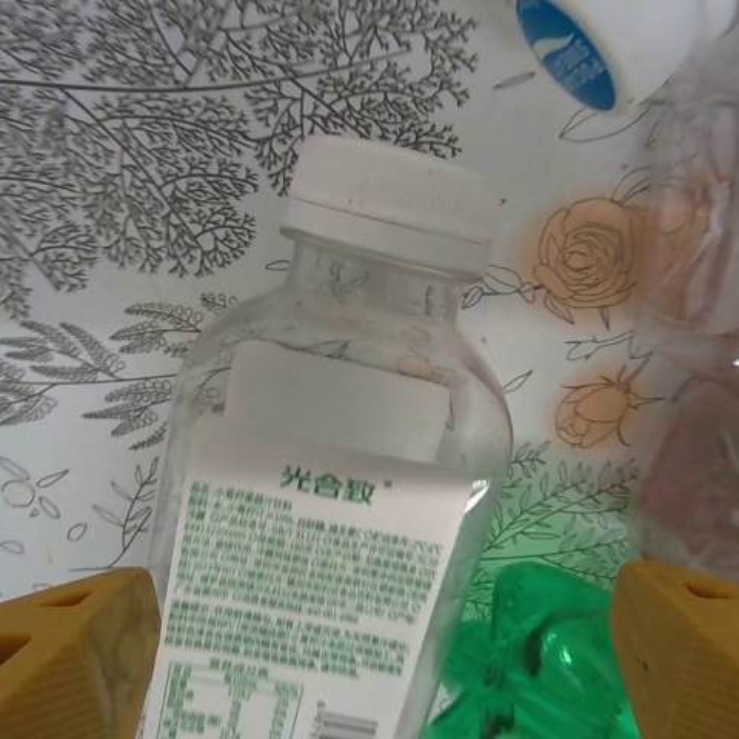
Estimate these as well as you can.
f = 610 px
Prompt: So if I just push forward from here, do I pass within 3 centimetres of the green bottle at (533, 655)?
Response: No

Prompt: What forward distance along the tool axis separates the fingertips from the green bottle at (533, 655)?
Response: 2 centimetres

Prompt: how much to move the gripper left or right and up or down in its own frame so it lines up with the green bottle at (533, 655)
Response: Right 3 centimetres, down 4 centimetres

